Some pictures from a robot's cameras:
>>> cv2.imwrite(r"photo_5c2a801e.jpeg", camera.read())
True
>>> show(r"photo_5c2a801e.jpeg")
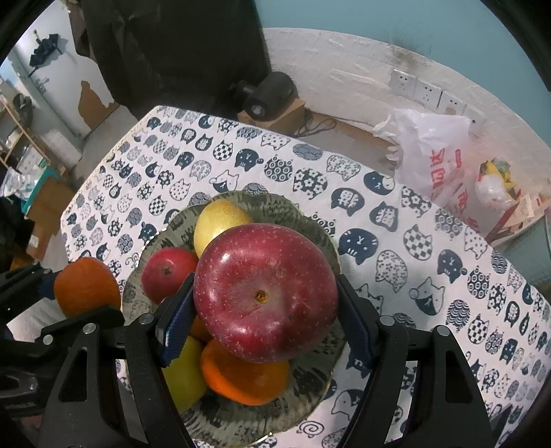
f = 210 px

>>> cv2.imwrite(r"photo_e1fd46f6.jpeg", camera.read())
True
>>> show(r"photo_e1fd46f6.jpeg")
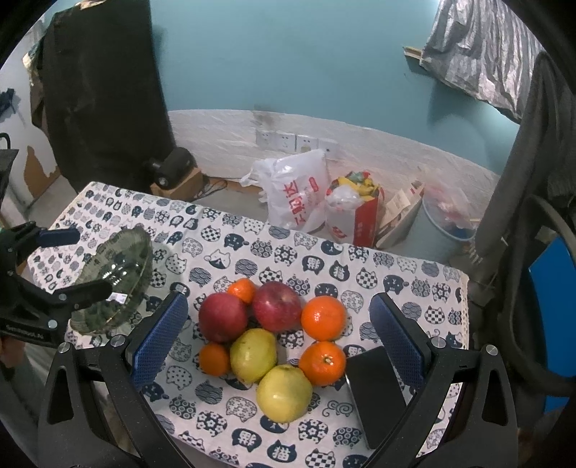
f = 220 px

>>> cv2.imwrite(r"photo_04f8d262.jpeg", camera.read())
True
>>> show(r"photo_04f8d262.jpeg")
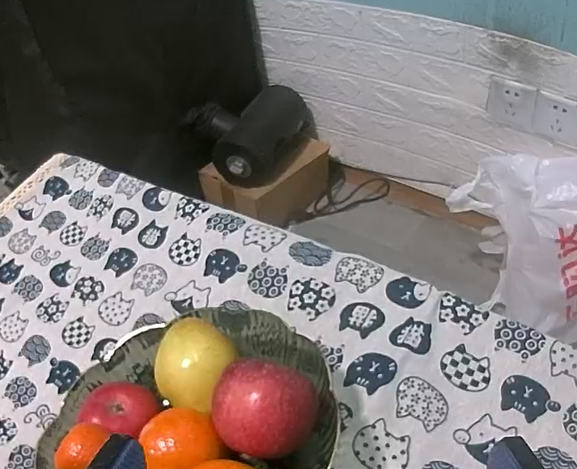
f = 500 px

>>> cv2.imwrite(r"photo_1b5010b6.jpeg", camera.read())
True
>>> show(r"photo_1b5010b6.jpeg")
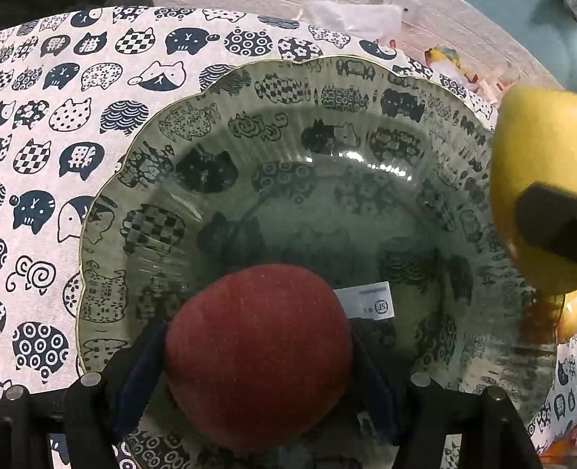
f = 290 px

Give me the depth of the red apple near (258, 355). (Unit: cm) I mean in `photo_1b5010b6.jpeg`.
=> approx. 7.6 cm
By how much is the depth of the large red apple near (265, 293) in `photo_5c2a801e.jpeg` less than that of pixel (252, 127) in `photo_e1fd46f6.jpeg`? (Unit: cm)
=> 74.9 cm
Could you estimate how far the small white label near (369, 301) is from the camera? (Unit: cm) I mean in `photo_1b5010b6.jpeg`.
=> approx. 14.9 cm
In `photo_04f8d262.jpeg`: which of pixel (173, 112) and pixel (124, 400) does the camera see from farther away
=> pixel (173, 112)
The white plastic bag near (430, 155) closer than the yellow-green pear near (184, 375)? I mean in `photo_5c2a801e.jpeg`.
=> no
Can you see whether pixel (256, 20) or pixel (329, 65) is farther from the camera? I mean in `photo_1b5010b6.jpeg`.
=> pixel (256, 20)
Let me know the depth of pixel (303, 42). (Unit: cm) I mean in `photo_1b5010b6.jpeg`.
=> approx. 22.1 cm
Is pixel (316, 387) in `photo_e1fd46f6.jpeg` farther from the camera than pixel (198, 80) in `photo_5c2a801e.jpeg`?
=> no
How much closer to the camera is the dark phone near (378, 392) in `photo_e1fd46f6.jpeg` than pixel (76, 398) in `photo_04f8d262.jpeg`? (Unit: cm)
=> 14.0 cm
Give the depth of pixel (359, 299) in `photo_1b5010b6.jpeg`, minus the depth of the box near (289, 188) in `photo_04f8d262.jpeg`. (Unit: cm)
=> -87.3 cm
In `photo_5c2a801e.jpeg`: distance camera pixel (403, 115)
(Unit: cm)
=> approx. 43.6 cm
